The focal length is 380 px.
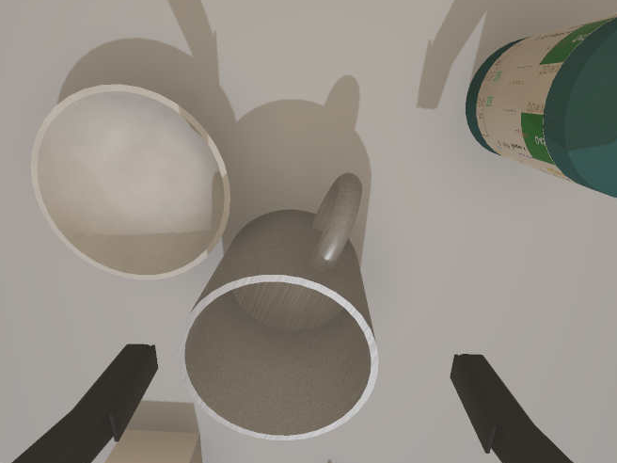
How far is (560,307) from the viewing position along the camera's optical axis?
237mm

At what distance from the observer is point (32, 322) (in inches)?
9.99

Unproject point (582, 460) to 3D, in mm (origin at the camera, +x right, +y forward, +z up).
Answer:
(199, 280, -166)

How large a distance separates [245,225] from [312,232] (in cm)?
5.1

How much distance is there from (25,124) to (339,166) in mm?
174

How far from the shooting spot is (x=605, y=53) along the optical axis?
0.11 meters

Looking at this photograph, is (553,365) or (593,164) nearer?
(593,164)

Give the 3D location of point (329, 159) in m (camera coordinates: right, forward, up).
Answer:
(0.012, 0.210, 0.040)

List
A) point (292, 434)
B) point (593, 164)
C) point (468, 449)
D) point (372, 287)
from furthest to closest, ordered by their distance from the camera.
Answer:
point (468, 449) → point (372, 287) → point (292, 434) → point (593, 164)

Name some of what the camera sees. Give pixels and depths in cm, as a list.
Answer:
- bottle [569, 103]: 11.5 cm
- bowl [130, 182]: 21.4 cm
- mug [285, 329]: 24.4 cm

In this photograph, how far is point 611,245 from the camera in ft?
0.73

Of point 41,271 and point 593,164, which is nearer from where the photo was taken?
point 593,164

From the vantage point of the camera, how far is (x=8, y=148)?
21.3 cm

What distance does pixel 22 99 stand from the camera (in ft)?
0.67

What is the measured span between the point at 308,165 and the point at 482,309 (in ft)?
0.46

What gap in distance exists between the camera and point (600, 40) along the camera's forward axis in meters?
0.11

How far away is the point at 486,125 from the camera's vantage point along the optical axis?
17.6 centimetres

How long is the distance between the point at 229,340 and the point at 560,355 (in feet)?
0.69
